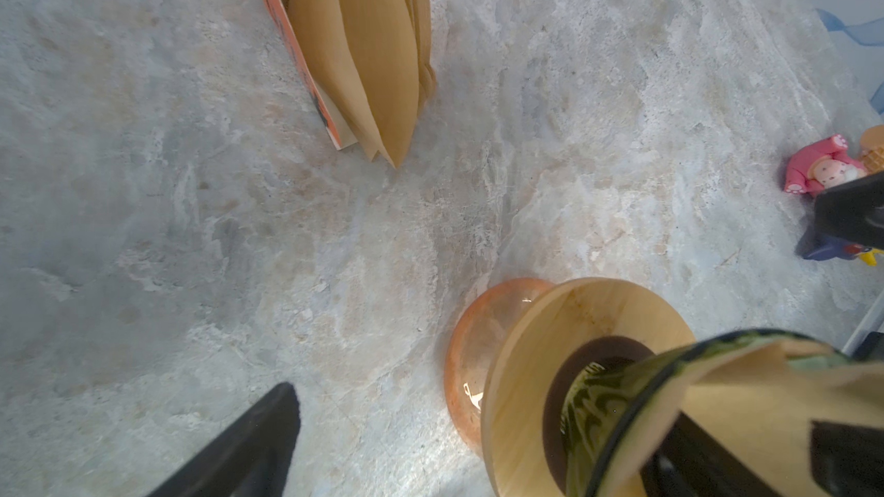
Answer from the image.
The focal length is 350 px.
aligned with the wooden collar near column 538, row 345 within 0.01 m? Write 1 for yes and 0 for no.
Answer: 0
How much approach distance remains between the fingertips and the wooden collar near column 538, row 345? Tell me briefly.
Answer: 0.032 m or so.
